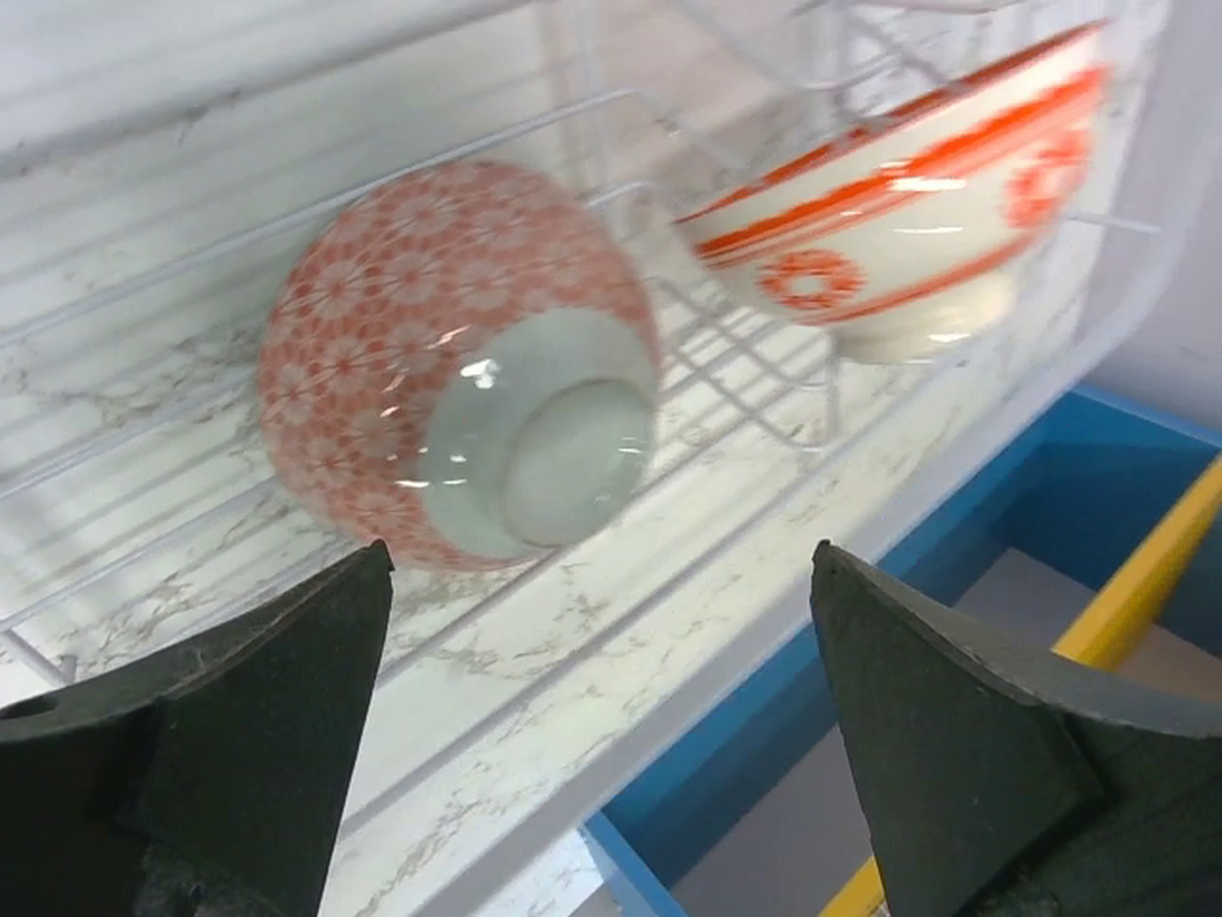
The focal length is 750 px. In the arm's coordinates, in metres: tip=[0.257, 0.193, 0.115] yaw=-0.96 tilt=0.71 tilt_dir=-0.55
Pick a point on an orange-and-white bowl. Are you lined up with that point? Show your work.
Orange-and-white bowl: pixel (881, 239)
Where the gripper would land if it went straight down: (509, 487)
Offset right in the image ≈ 0.081 m
Offset up in the image ≈ 0.048 m
Image right, in the arm's axes = (cos(yaw), sin(yaw)) = (cos(-0.96), sin(-0.96)) = (0.574, -0.819)
Image up, in the arm's axes = (-sin(yaw), cos(yaw)) = (0.819, 0.574)
Move = offset right * image right + offset up * image up = 0.081 * (0.574, -0.819) + 0.048 * (0.819, 0.574) = (0.086, -0.039) m
Goal = tip + move = (0.257, 0.193) + (0.086, -0.039) = (0.343, 0.154) m
Length of the move = sqrt(0.086^2 + (-0.039)^2) = 0.094 m
Lined up (within 0.02 m)? 0.094 >= 0.02, so no
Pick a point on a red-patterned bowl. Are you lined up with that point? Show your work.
Red-patterned bowl: pixel (461, 363)
Where the gripper would land if it went straight down: (509, 487)
Offset right in the image ≈ -0.002 m
Offset up in the image ≈ 0.027 m
Image right, in the arm's axes = (cos(yaw), sin(yaw)) = (cos(-0.96), sin(-0.96)) = (0.574, -0.819)
Image up, in the arm's axes = (-sin(yaw), cos(yaw)) = (0.819, 0.574)
Move = offset right * image right + offset up * image up = -0.002 * (0.574, -0.819) + 0.027 * (0.819, 0.574) = (0.021, 0.017) m
Goal = tip + move = (0.257, 0.193) + (0.021, 0.017) = (0.278, 0.210) m
Length of the move = sqrt(0.021^2 + 0.017^2) = 0.027 m
Lined up (within 0.02 m)? 0.027 >= 0.02, so no
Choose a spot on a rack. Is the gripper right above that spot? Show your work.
Rack: pixel (760, 390)
Where the gripper would land if it went straight down: (509, 487)
Offset right in the image ≈ 0.184 m
Offset up in the image ≈ -0.073 m, ignoring height (the point only appears above the landing spot because of the viewpoint)
Image right, in the arm's axes = (cos(yaw), sin(yaw)) = (cos(-0.96), sin(-0.96)) = (0.574, -0.819)
Image up, in the arm's axes = (-sin(yaw), cos(yaw)) = (0.819, 0.574)
Move = offset right * image right + offset up * image up = 0.184 * (0.574, -0.819) + (-0.073) * (0.819, 0.574) = (0.046, -0.193) m
Goal = tip + move = (0.257, 0.193) + (0.046, -0.193) = (0.303, 0.000) m
Length of the move = sqrt(0.046^2 + (-0.193)^2) = 0.198 m
Lined up (within 0.02 m)? 0.198 >= 0.02, so no
